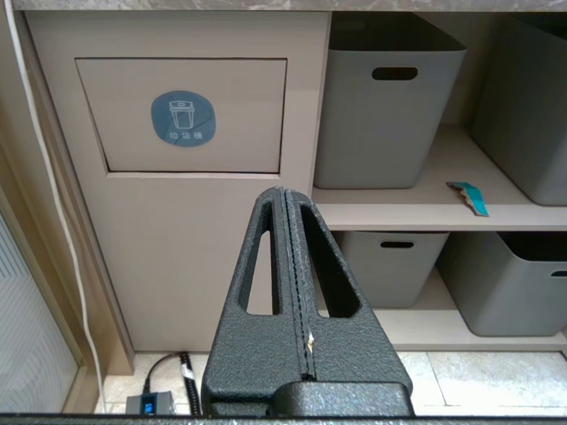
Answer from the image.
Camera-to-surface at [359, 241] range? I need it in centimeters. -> 90.7 cm
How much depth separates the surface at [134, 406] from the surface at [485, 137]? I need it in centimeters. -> 14.8 cm
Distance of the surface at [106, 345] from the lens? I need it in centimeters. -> 81.6 cm
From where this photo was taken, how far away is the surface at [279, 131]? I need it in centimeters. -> 60.7 cm
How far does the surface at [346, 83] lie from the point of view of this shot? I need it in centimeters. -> 68.3 cm
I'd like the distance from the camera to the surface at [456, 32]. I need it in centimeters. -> 93.6 cm
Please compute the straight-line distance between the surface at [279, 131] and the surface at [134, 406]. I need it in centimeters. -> 68.9 cm
